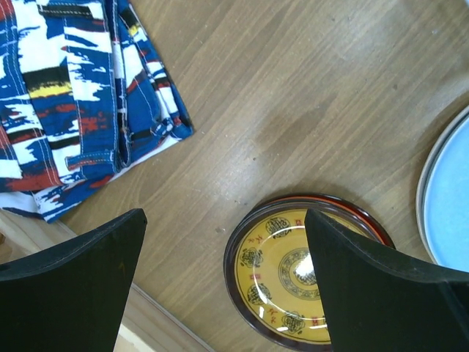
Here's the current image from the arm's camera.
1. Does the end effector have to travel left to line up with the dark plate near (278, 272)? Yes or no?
No
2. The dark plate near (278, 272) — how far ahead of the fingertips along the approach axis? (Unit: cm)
2.8cm
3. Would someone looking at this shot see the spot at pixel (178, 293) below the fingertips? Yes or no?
Yes
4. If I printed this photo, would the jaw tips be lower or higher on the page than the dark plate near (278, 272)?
Higher
